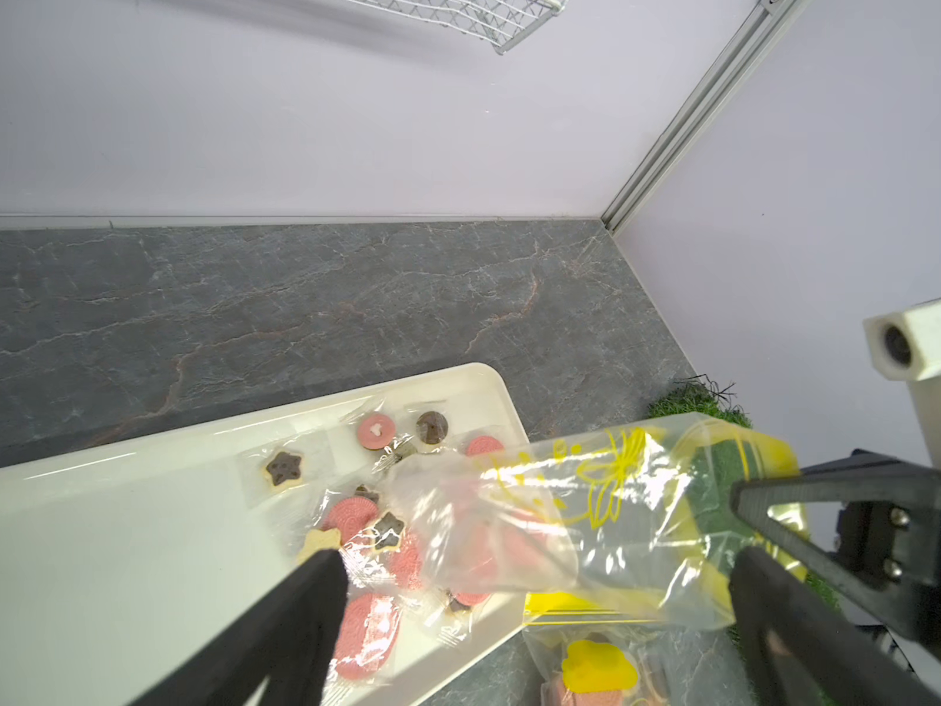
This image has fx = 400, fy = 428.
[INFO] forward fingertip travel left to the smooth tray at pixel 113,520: 12.0 centimetres.
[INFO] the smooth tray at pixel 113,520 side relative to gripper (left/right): Left.
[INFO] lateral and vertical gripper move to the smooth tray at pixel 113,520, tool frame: Left 26.9 centimetres, then down 12.0 centimetres.
